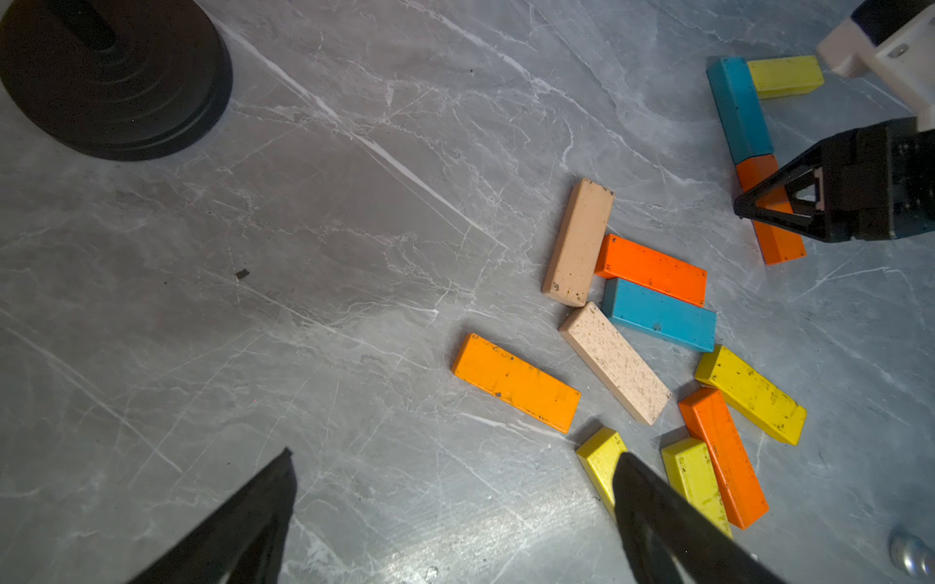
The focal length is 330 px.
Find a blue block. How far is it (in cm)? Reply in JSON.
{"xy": [634, 307], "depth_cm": 23.9}
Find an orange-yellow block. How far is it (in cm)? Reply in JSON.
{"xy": [485, 366], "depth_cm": 21.1}
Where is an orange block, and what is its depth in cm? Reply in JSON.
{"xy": [702, 408], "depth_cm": 24.0}
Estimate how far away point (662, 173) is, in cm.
28.0
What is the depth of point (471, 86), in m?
0.254
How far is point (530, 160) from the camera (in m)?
0.256
